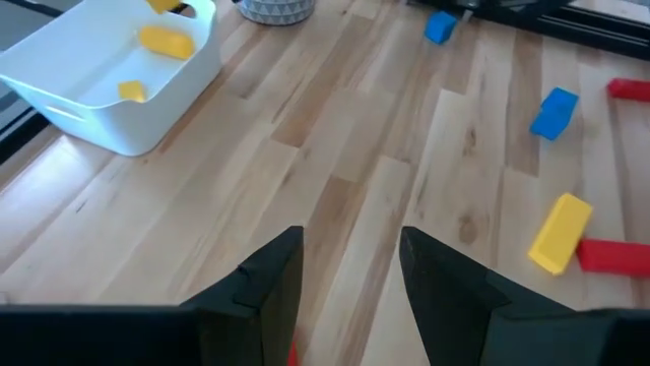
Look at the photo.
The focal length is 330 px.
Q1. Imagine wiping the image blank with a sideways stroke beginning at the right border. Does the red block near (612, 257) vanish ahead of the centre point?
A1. Yes

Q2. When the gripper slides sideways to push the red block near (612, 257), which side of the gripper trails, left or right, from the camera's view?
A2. Left

